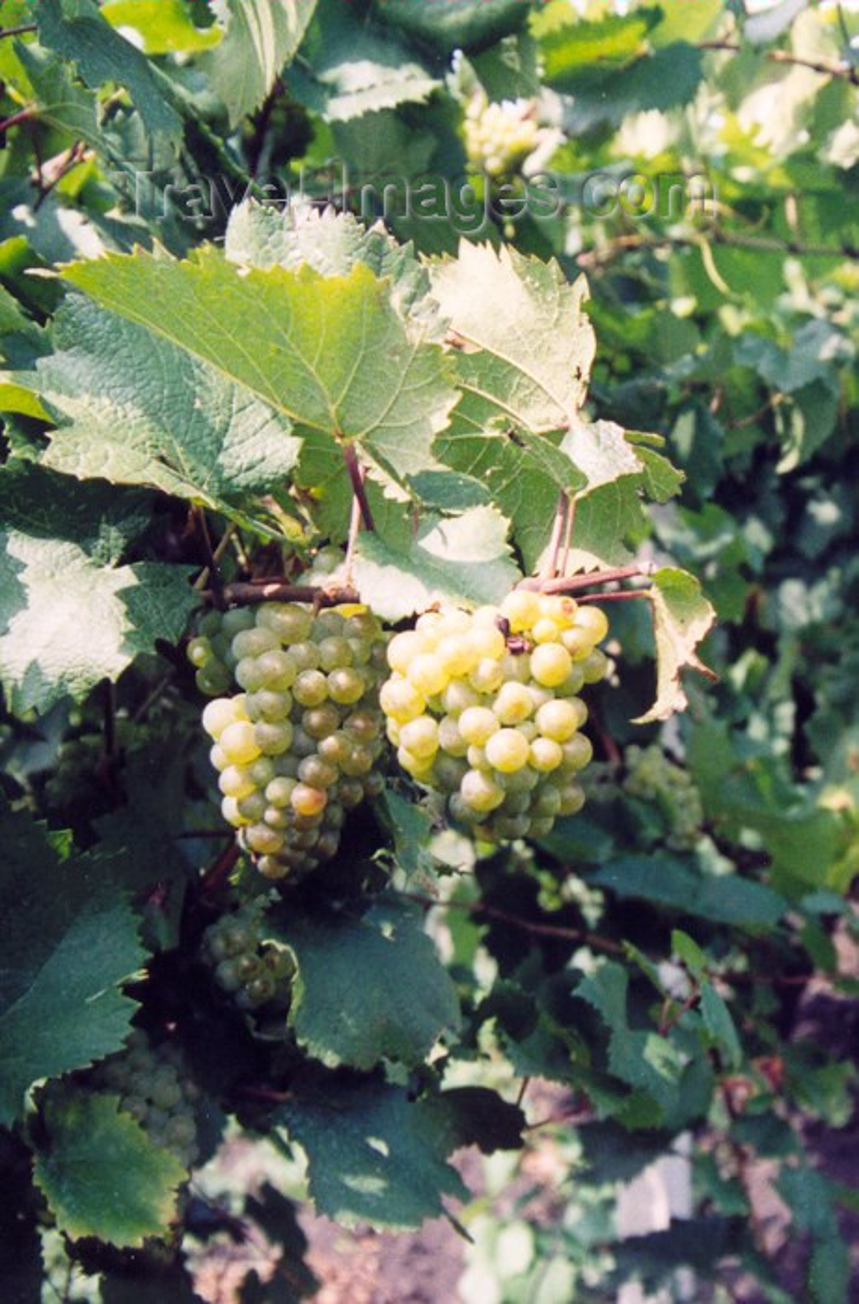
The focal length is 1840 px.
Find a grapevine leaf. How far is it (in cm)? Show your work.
Location: (293, 343)
Edge pixels: (73, 265), (446, 410)
Apparent size = √((446 - 73)² + (410 - 265)²) = 400 px
Actual size ≈ 13.7 cm
Distance from the camera = focal length × actual size / apparent size = 1840 × 13.7 / 400 = 63.0 cm
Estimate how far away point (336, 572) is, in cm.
67.7
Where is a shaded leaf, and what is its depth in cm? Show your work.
Location: (368, 988)
Edge pixels: (276, 926), (438, 1036)
Apparent size = √((438 - 276)² + (1036 - 926)²) = 196 px
Actual size ≈ 7.7 cm
Distance from the camera = focal length × actual size / apparent size = 1840 × 7.7 / 196 = 72.3 cm
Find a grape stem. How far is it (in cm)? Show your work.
Location: (286, 593)
Edge pixels: (205, 593), (358, 595)
Apparent size = √((358 - 205)² + (595 - 593)²) = 153 px
Actual size ≈ 5.6 cm
Distance from the camera = focal length × actual size / apparent size = 1840 × 5.6 / 153 = 67.3 cm
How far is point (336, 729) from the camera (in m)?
0.662
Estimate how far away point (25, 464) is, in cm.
69.3
